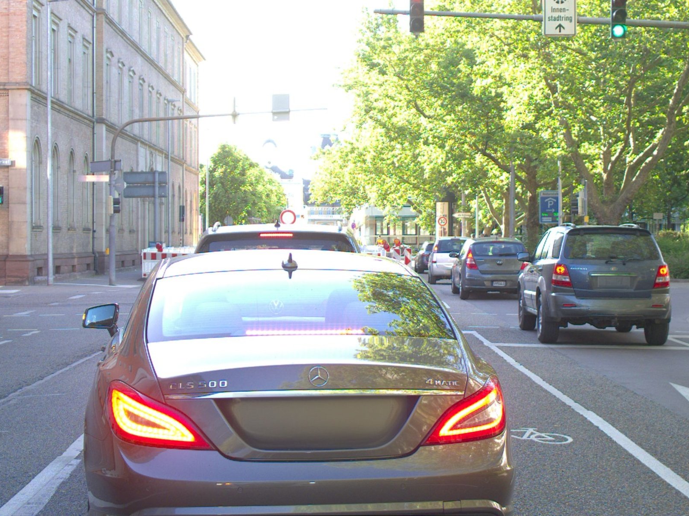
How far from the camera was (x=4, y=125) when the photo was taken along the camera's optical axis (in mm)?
44315

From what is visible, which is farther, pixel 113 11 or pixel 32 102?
pixel 113 11

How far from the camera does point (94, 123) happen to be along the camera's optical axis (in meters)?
53.9

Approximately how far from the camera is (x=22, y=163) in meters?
44.1

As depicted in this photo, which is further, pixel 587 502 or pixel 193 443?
pixel 587 502

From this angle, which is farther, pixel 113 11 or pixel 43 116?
pixel 113 11

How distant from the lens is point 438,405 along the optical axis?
586 cm

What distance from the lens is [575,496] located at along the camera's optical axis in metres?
8.71

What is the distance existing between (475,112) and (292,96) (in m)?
19.9

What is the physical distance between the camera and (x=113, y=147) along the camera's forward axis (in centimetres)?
5672

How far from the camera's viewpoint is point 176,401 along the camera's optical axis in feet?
18.7

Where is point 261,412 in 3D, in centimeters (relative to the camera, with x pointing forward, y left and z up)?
(573, 32, -60)

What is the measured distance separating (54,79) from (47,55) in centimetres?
79

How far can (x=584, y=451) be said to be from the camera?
1057cm

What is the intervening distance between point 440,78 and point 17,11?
26689 millimetres

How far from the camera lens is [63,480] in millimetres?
9336

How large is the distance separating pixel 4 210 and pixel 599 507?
37.7m

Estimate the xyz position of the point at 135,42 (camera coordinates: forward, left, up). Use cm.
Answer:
(6212, 880, 904)

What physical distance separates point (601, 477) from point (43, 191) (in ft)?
121

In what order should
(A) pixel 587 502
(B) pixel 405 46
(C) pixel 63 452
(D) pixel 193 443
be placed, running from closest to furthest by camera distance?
1. (D) pixel 193 443
2. (A) pixel 587 502
3. (C) pixel 63 452
4. (B) pixel 405 46

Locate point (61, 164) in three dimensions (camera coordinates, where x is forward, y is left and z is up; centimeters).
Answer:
(4457, 855, 282)

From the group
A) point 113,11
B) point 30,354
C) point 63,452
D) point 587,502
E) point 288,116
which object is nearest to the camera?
point 587,502

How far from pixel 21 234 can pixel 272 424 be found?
131 feet
